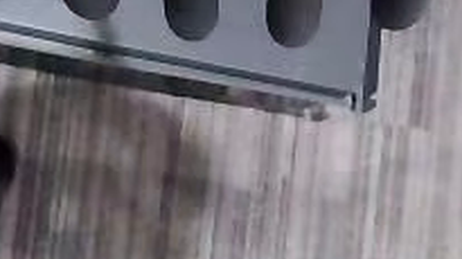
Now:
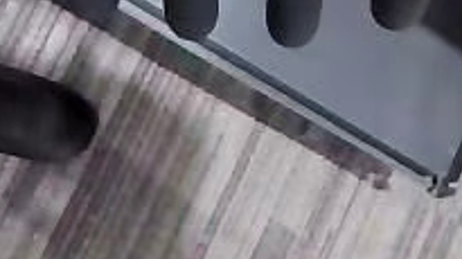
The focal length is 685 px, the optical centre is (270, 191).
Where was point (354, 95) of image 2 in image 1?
[243, 40]
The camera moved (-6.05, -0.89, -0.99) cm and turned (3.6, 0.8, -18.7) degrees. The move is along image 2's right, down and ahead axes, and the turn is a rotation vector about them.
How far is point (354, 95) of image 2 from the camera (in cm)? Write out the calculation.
Match in image 1: (243, 40)
Lens distortion: small
Without the rotation = (243, 40) rotated by (-3.6, -0.8, 18.7) degrees = (276, 82)
Shift in x = 276 - 354 = -78 px
Pixels from centre = 276 - 270 = 6 px
Depth = (focal length * move right - pixels from centre * move ahead) / shift = (685 * (-6.05) - 6 * (-0.99)) / (-78) = (-4144.25 - (-5.94)) / (-78) = -4138.31 / (-78) = 53.1 cm
